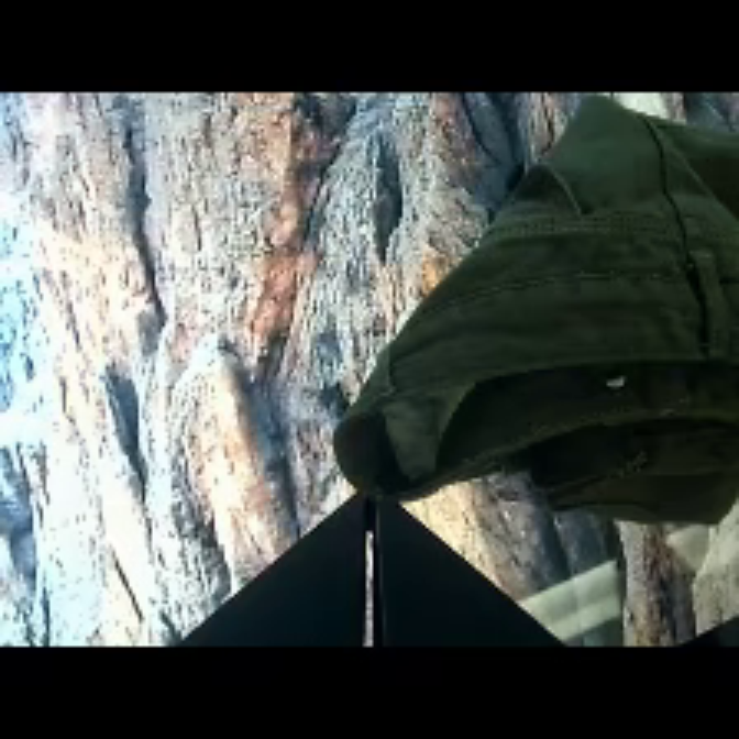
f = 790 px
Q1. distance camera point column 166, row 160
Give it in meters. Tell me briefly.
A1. About 0.420 m from the camera.

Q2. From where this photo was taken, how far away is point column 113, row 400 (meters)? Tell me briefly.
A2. Around 0.401 m.

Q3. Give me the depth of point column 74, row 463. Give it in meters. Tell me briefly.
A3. It's 0.394 m away.

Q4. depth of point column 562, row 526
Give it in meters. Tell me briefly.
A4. About 0.473 m from the camera.

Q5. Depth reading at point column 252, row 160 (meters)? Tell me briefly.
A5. 0.433 m or so.

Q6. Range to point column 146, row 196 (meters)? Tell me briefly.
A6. I'd estimate 0.416 m.

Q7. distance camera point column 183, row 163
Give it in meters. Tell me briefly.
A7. Point column 183, row 163 sits about 0.423 m away.

